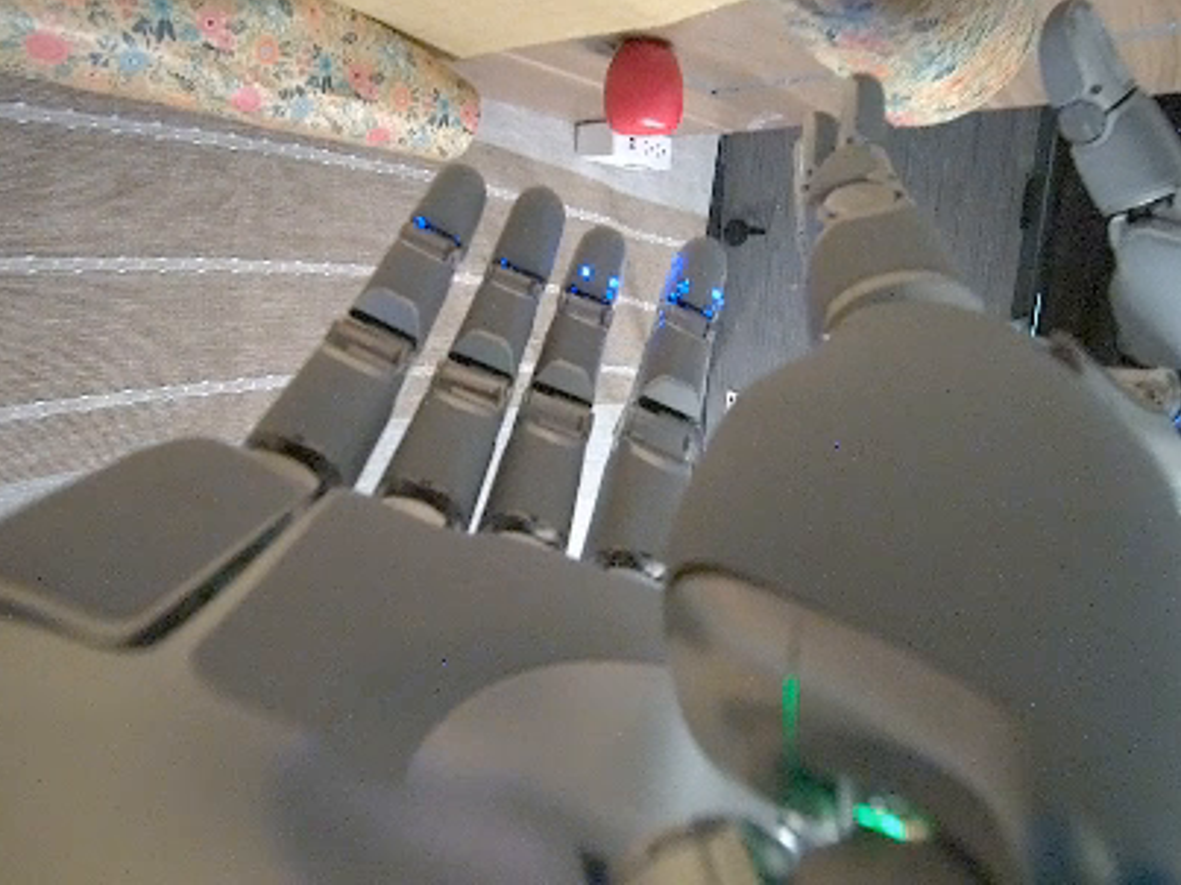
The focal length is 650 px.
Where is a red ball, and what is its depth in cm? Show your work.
Position in the image: (643, 98)
Opposite edges: (605, 86), (681, 86)
Apparent size = 681 − 605 = 76 px
True size ≈ 6.8 cm
Depth = focal length × true size / apparent size = 650 × 6.8 / 76 = 58.2 cm
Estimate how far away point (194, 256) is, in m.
0.605
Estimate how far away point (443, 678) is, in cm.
6.2
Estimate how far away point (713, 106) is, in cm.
79.2
